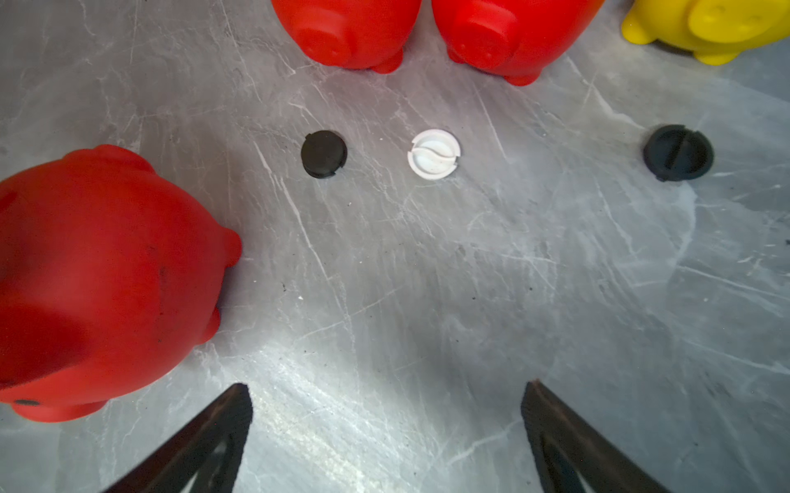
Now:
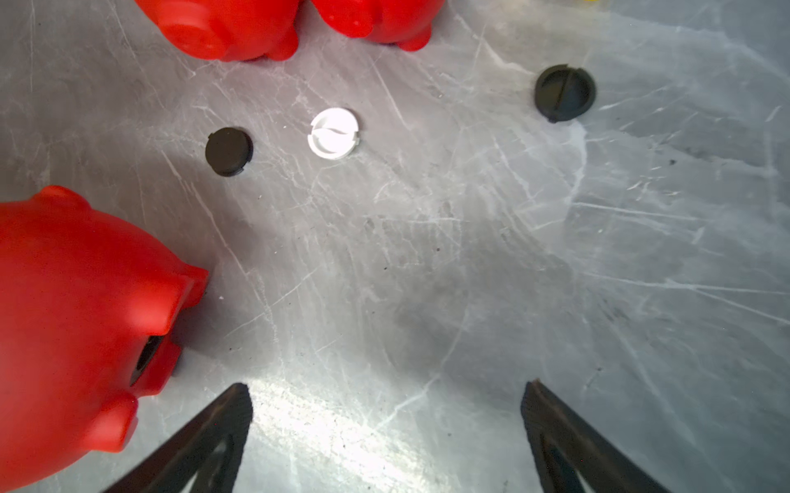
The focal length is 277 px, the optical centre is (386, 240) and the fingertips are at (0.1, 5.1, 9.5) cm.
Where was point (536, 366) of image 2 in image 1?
[627, 428]
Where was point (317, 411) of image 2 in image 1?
[390, 432]
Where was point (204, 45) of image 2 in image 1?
[330, 51]
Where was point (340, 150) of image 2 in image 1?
[438, 172]
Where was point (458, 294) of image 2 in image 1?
[549, 338]
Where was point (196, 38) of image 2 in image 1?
[325, 44]
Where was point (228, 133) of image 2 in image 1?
[326, 136]
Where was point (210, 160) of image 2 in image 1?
[304, 160]
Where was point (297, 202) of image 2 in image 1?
[387, 216]
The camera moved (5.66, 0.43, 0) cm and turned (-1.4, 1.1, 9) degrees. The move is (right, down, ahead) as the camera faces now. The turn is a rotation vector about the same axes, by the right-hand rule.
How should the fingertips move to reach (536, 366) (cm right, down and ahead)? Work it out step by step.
In image 1: (627, 428)
Lens distortion: small
With the camera's turn undone = (627, 428) rotated by (1.4, -1.1, -9) degrees = (639, 377)
Disparity in x = 639 − 536 = 103 px
Pixels from centre = 639 − 386 = 253 px
Depth = (focal length × move right − pixels from centre × move ahead) / disparity = (277 × 5.66 − 253 × 0) / 103 = (1567.82 − 0) / 103 = 1567.82 / 103 = 15.2 cm
Right of the camera ≈ 8.2 cm
Down from the camera ≈ 6.4 cm
From the fingertips = (right, down, depth) − fingertips = (8.2, 6.4, 15.2) − (0.1, 5.1, 9.5) = (8.1, 1.3, 5.7) cm
Would closing now pinch that exact spot? no
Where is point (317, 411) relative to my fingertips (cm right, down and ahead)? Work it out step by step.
In image 1: (390, 432)
Lens distortion: small
With the camera's turn undone = (390, 432) rotated by (1.4, -1.1, -9) degrees = (414, 419)
Disparity in x = 414 − 317 = 97 px
Pixels from centre = 414 − 386 = 28 px
Depth = (focal length × move right − pixels from centre × move ahead) / disparity = (277 × 5.66 − 28 × 0) / 97 = (1567.82 − 0) / 97 = 1567.82 / 97 = 16.2 cm
Right of the camera ≈ -4.0 cm
Down from the camera ≈ 9.3 cm
From the fingertips = (right, down, depth) − fingertips = (-4.0, 9.3, 16.2) − (0.1, 5.1, 9.5) = (-4.1, 4.2, 6.7) cm
Would closing now pinch that exact spot? no
